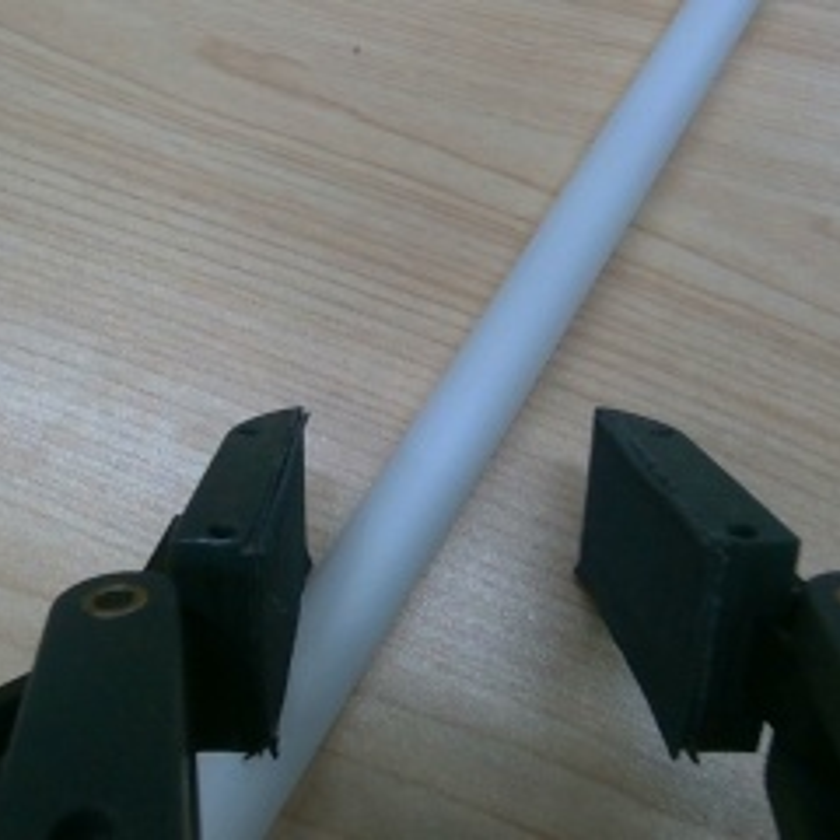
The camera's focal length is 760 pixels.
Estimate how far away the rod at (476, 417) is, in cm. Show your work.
Actual size ≈ 1.1 cm
Opposite edges: (436, 393), (502, 433)
Size in pixels = sqrt((502 - 436)^2 + (433 - 393)^2) = 77 px
Distance = focal length * actual size / size in pixels = 760 * 1.1 / 77 = 10.9 cm
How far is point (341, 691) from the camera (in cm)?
9.5
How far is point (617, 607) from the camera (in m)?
0.08
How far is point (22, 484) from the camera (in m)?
0.11
